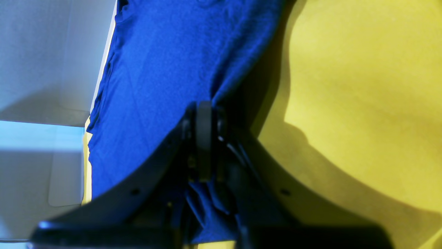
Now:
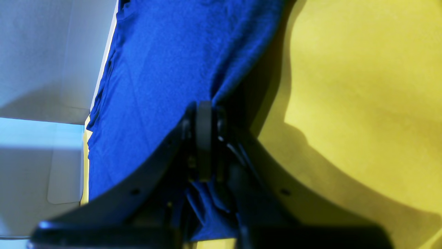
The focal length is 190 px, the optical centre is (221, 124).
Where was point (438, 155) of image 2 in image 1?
[438, 160]
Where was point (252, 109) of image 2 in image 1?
[251, 112]
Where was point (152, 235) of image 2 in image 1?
on the gripper
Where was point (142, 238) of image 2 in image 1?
on the gripper
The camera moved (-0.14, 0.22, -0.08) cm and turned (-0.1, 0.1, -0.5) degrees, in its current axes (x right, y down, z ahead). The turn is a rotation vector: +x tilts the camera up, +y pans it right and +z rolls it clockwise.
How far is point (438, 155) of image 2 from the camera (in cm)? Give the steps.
In image 1: (438, 160)
Lens distortion: too large to triangulate
Estimated depth ≈ 7.2 cm
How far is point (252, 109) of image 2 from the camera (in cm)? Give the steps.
In image 1: (251, 112)
Lens distortion: small
With the camera's turn undone = (251, 112) rotated by (0.1, -0.1, 0.5) degrees = (251, 112)
Disparity in y = 112 - 109 = 3 px, too small to triangulate
Estimated depth ≈ 12.4 cm
